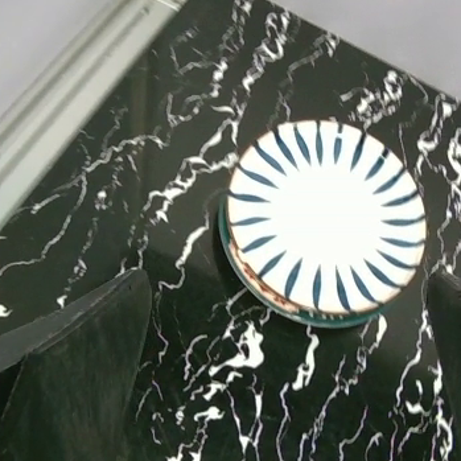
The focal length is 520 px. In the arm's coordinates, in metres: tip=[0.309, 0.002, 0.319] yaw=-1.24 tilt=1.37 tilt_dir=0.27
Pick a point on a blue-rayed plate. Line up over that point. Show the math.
Blue-rayed plate: pixel (325, 217)
Going straight down, the gripper lands at: (185, 420)
Offset right in the picture ≈ 0.112 m
Offset up in the picture ≈ 0.191 m
Picture right, in the arm's axes = (cos(yaw), sin(yaw)) = (cos(-1.24), sin(-1.24)) = (0.325, -0.946)
Picture up, in the arm's axes = (-sin(yaw), cos(yaw)) = (0.946, 0.325)
Move = offset right × picture right + offset up × picture up = 0.112 × (0.325, -0.946) + 0.191 × (0.946, 0.325) = (0.217, -0.044) m
Target = tip + move = (0.309, 0.002) + (0.217, -0.044) = (0.526, -0.042) m
Distance to move = √(0.217² + (-0.044)²) = 0.221 m
Lined up before the move (within 0.02 m)? 0.221 ≥ 0.02, so no
